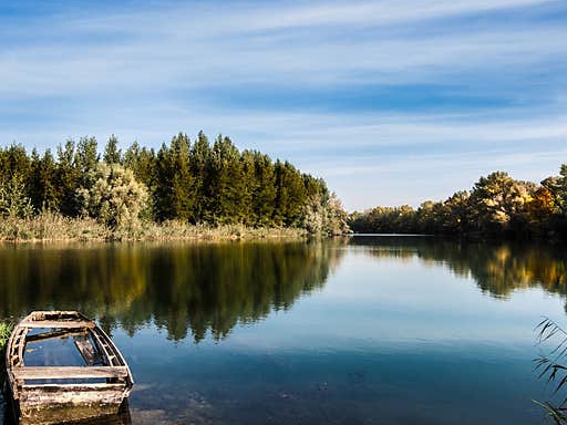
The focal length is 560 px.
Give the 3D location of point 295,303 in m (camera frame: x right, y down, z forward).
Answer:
(0.45, 3.50, 21.12)

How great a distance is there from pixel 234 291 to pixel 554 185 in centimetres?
5021

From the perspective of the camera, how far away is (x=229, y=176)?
228ft

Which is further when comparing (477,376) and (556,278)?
(556,278)

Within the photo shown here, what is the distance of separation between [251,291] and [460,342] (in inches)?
434

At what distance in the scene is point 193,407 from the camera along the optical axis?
9602 mm

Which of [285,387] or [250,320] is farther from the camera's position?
[250,320]

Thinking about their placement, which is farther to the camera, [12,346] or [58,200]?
[58,200]

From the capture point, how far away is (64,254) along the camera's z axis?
125 feet

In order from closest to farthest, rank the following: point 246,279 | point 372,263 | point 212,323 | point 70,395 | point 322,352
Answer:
point 70,395 → point 322,352 → point 212,323 → point 246,279 → point 372,263

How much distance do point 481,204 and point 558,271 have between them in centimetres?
4458

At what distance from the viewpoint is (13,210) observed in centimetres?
5498

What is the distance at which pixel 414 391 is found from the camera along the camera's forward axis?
10.4 m

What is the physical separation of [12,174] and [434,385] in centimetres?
5829

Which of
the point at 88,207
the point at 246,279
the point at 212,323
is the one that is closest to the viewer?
the point at 212,323

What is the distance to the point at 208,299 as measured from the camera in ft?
70.2

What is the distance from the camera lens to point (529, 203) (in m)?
65.5

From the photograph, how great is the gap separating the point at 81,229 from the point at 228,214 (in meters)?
20.1

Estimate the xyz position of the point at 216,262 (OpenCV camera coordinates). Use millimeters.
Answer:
(-4202, 3224, 35385)

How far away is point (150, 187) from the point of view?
226 feet

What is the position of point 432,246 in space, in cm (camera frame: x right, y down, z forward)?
(1685, 385, 6224)

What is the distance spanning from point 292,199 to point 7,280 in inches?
2287

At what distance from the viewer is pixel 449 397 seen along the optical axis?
9.97 metres
